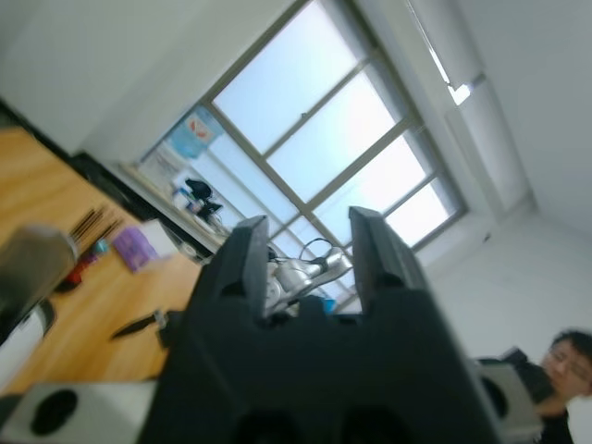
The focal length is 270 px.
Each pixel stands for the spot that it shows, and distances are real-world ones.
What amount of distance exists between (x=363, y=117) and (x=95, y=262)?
234.8 centimetres

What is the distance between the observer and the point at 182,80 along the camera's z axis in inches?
72.68

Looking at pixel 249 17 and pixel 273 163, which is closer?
pixel 249 17

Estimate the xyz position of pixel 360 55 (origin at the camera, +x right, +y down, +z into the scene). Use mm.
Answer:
(476, -1519, 2251)

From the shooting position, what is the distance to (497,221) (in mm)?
2634

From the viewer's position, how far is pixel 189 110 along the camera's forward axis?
203.9 centimetres

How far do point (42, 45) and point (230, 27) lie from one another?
1161 mm

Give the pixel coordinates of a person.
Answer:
[564,365]

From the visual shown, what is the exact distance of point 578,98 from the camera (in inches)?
61.90

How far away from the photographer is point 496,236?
2691mm

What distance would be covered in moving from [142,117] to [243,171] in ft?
2.757

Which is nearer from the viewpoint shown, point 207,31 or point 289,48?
point 207,31

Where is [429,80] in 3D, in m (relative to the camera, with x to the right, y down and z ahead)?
(0.974, -1.222, 2.093)

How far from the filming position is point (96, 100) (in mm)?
1771

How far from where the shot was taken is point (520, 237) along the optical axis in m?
2.542

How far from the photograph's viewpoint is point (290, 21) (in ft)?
6.816

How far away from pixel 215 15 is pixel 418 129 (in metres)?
1.860

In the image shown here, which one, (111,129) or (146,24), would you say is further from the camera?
(111,129)
